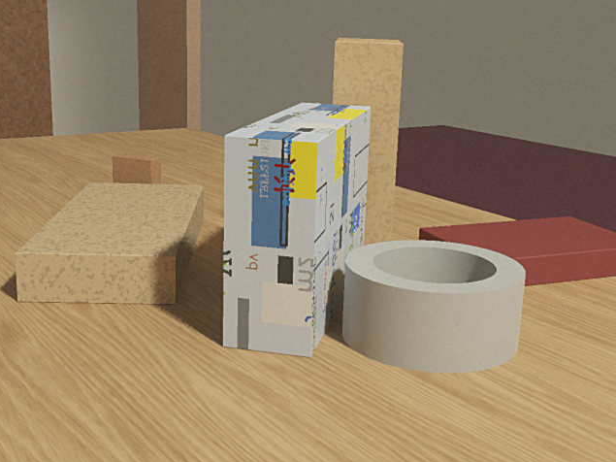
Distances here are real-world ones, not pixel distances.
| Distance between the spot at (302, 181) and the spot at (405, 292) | 3.3 in |
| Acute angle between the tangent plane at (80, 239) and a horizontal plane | 0 deg |
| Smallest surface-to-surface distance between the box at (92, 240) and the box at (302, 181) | 2.1 in |
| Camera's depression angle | 15 deg |
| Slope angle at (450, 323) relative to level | 90 deg |
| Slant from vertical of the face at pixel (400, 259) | 0 deg |
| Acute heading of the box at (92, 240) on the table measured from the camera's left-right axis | 88 deg |
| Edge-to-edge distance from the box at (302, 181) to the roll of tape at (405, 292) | 0.4 in |
